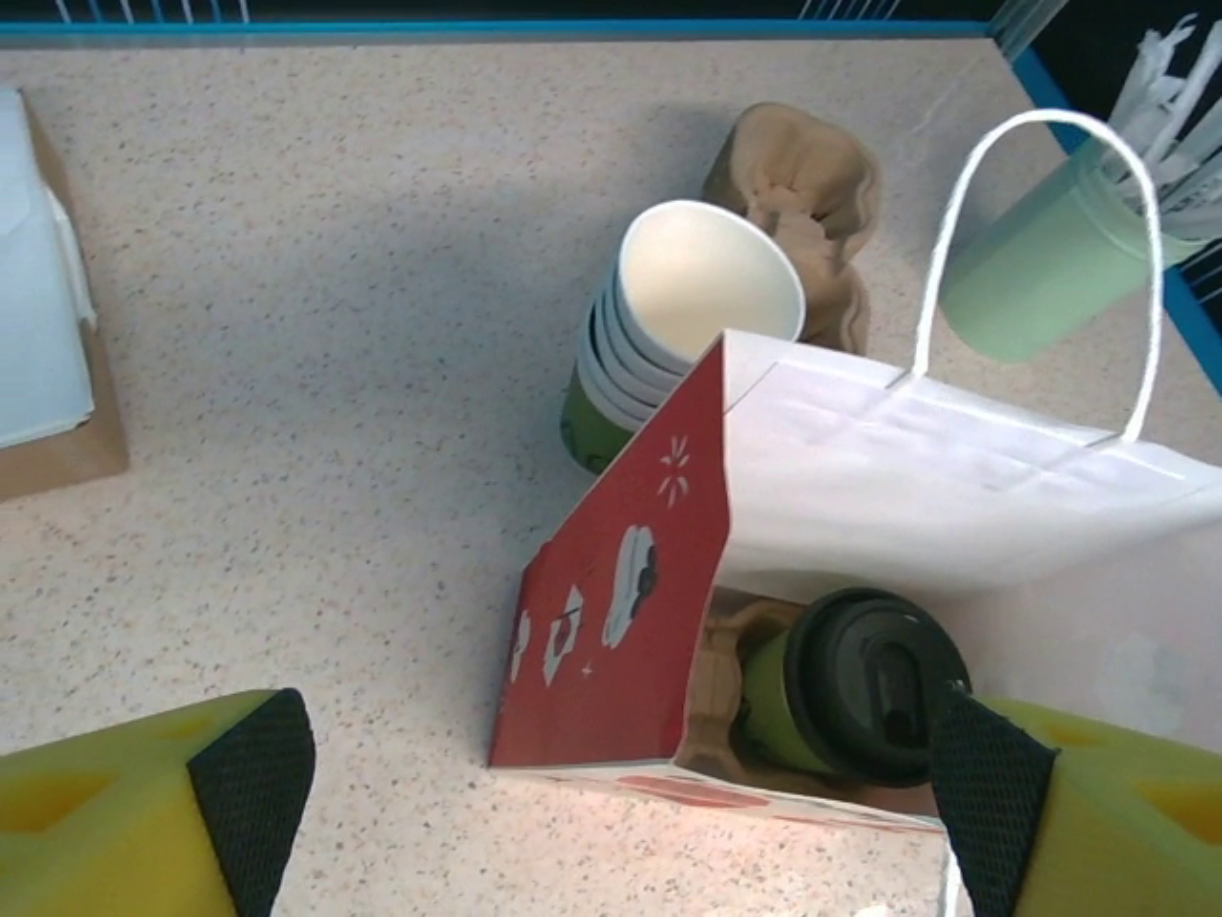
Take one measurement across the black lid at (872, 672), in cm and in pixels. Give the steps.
True span ≈ 8.2 cm
Endpoints: (830, 767), (906, 600)
Span in pixels = √((906 − 830)² + (767 − 600)²) = 183 px
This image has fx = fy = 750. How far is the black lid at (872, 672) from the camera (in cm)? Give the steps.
Distance from the camera = focal length × true span ÷ span in pixels = 750 × 8.2 ÷ 183 = 33.6 cm
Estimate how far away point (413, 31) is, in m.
0.57
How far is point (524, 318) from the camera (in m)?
0.49
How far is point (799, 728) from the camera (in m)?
0.32
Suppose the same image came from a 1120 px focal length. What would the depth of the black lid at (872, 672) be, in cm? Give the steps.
Distance from the camera = focal length × true span ÷ span in pixels = 1120 × 8.2 ÷ 183 = 50.2 cm
